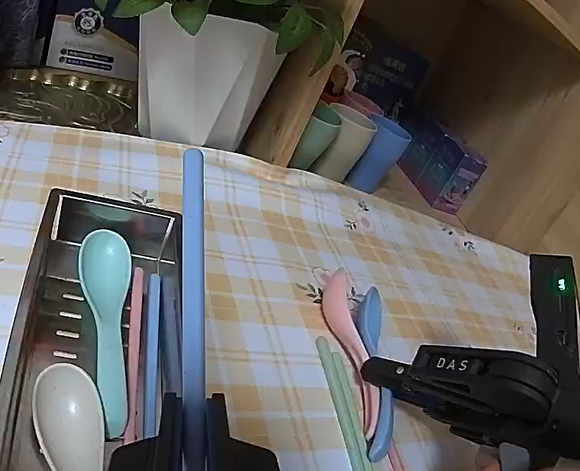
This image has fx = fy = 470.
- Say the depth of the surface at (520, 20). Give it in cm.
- Somewhere near 64.6 centimeters.
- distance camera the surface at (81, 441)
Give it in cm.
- Depth: 19.5 centimeters.
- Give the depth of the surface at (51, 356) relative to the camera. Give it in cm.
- The depth is 23.8 centimeters.
